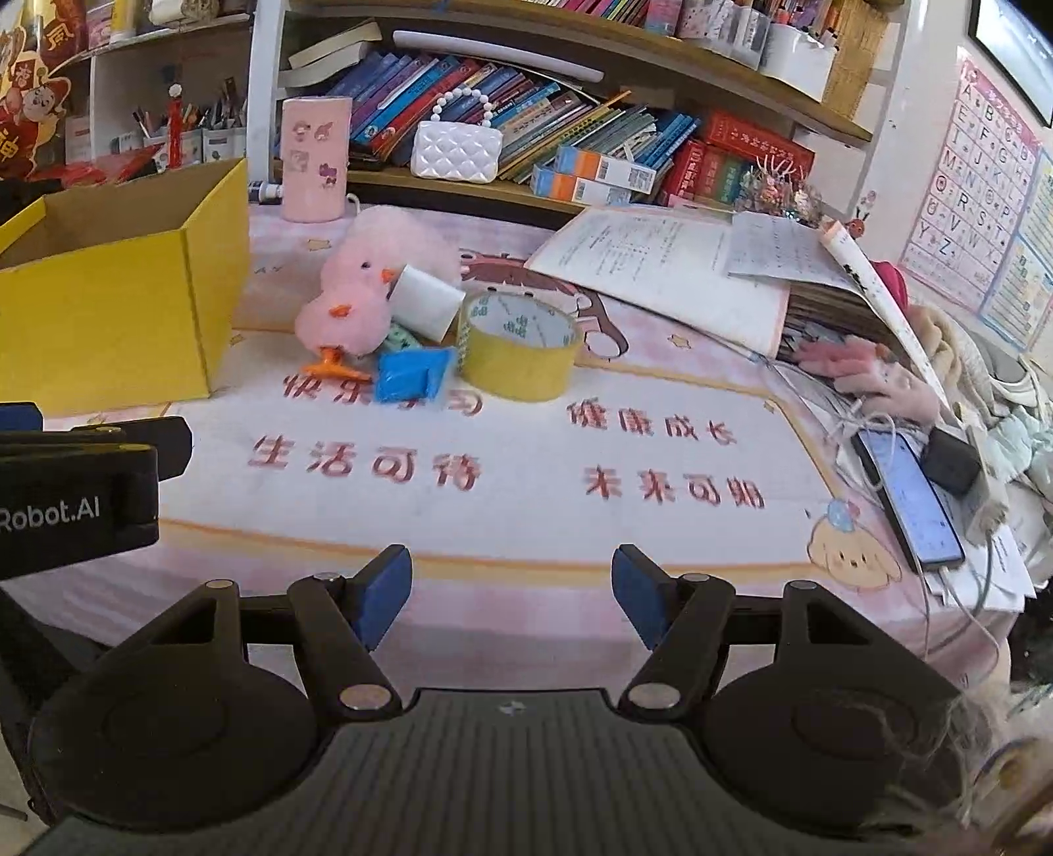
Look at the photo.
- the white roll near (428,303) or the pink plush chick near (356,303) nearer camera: The pink plush chick.
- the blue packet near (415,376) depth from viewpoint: 30.8 centimetres.
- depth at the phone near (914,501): 31.8 centimetres.
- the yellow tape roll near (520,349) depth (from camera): 31.6 centimetres.
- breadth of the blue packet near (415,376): 4.7 centimetres.
